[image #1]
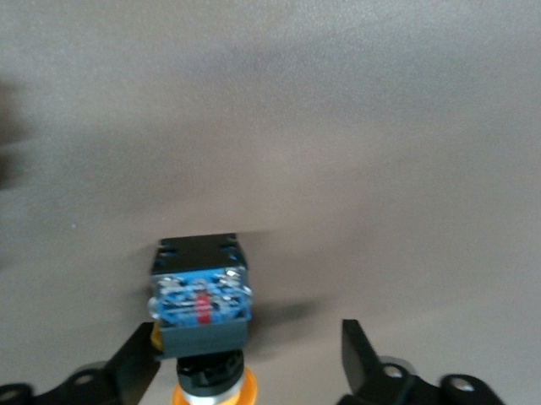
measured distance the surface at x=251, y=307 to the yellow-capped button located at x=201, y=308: 4.3 cm
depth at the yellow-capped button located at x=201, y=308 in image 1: 12.1 cm
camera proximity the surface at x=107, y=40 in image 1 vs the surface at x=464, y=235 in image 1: The surface at x=107, y=40 in image 1
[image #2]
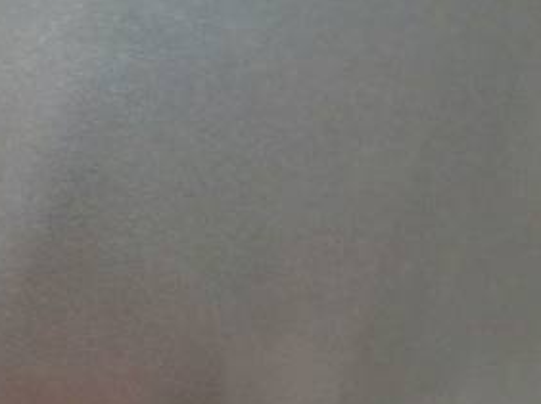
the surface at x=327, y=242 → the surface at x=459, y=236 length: 3.0 cm
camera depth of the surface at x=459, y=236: 16.9 cm
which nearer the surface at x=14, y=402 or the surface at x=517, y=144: The surface at x=14, y=402
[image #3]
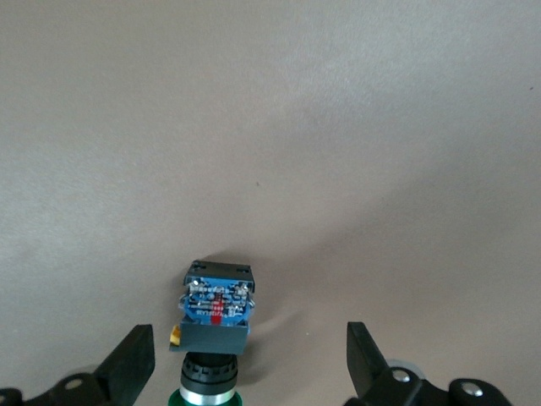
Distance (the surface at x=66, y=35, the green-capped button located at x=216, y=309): 15.6 cm
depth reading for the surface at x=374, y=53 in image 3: 18.3 cm
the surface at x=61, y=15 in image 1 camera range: 10.3 cm
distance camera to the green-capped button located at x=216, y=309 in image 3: 16.3 cm
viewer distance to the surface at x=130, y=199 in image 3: 17.3 cm
